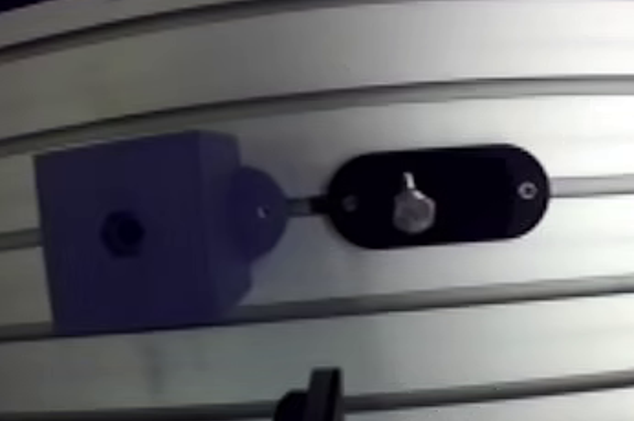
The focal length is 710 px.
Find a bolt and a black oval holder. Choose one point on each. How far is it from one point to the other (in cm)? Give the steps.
Bolt: pixel (409, 207), depth ≈ 28.2 cm
Black oval holder: pixel (480, 194), depth ≈ 32.1 cm
Difference in the image plane ≈ 3.6 cm
Depth difference = 32.1 - 28.2 = 3.9 cm
Straight-line distance = sqrt(difference in the image plane^2 + depth difference^2) = sqrt(3.6^2 + 3.9^2) = 5.3 cm
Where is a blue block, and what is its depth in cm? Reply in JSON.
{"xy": [132, 231], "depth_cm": 27.0}
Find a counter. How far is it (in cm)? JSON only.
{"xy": [572, 348], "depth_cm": 34.9}
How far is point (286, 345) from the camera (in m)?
0.347
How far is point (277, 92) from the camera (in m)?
0.323
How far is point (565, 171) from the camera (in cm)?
33.1
